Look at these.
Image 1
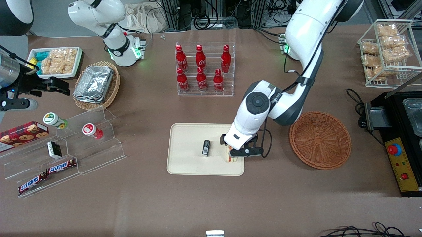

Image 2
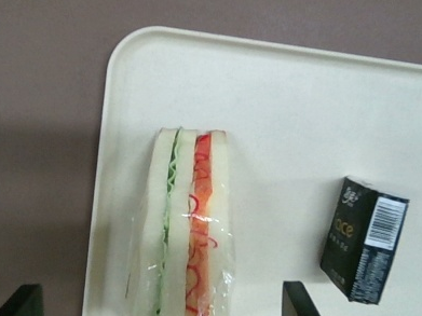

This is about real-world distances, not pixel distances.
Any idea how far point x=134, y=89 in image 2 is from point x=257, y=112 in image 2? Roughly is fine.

about 89 mm

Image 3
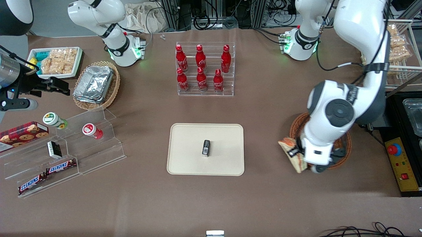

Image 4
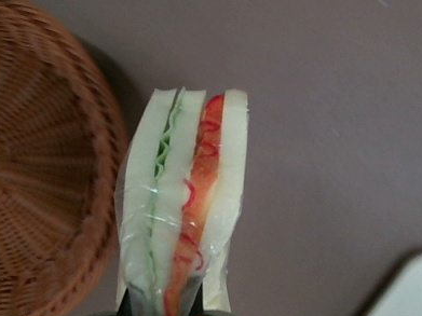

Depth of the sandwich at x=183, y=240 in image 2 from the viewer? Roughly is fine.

about 243 mm

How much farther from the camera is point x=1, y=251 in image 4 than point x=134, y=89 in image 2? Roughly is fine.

85 mm

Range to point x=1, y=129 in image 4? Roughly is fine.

about 354 mm

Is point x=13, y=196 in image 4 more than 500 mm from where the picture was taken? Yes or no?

no

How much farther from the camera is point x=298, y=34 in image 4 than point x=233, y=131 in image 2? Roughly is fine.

50 mm

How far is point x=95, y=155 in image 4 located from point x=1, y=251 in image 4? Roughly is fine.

about 124 mm

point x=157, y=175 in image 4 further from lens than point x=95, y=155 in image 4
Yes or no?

no

